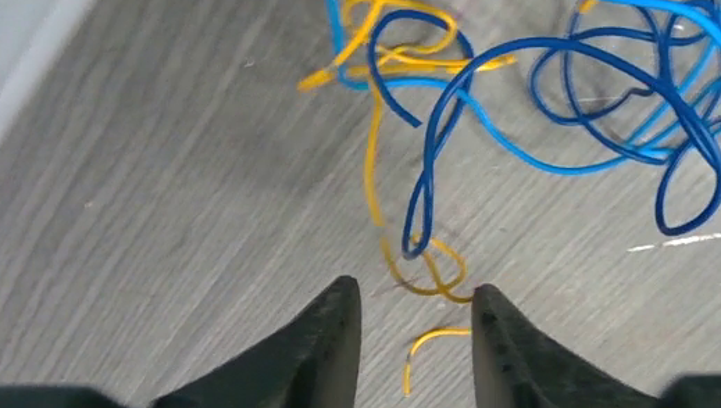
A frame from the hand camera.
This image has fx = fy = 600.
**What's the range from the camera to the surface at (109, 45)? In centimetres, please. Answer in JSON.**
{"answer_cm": 14.6}

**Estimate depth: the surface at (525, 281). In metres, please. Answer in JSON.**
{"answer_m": 0.195}

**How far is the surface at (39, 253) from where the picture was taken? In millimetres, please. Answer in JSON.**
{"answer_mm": 172}

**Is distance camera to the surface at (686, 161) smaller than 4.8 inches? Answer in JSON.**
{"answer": false}

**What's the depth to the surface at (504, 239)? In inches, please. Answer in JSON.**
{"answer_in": 7.3}

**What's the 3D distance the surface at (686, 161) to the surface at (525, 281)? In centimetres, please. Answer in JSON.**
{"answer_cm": 6.3}

